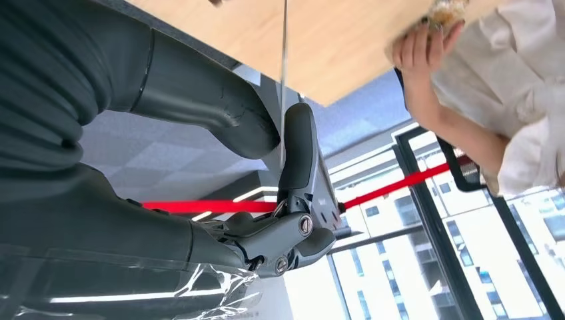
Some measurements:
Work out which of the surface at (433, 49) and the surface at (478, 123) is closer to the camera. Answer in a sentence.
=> The surface at (433, 49) is the nearer one.
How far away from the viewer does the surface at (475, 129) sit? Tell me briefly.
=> Depth: 59.1 centimeters.
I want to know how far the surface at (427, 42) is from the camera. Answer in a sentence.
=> The surface at (427, 42) sits about 40.3 centimeters away.
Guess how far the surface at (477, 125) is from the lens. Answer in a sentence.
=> It's roughly 59.8 centimeters from the lens.
